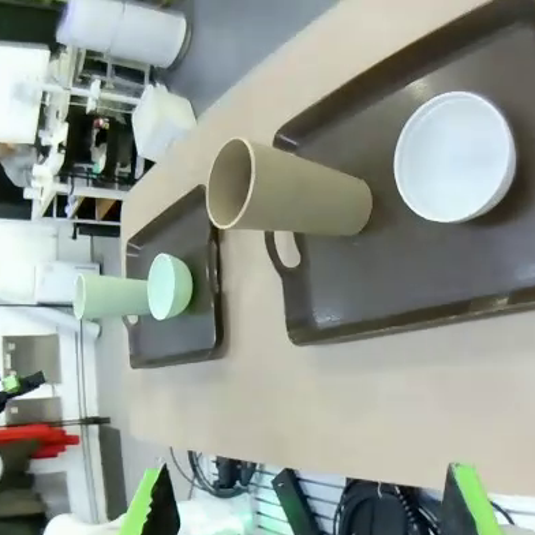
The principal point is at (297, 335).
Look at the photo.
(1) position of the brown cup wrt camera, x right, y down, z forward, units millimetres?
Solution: (-29, -128, 417)
